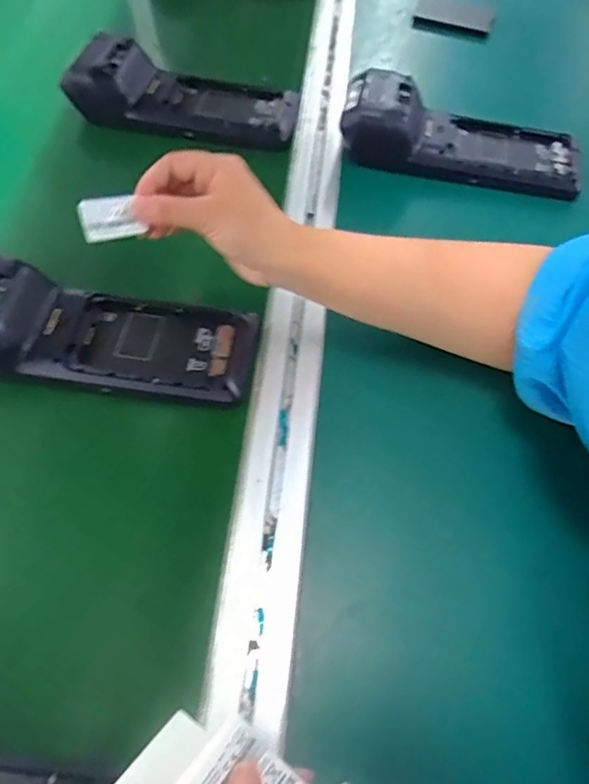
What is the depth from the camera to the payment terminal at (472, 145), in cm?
52.2
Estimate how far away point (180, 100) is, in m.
0.519
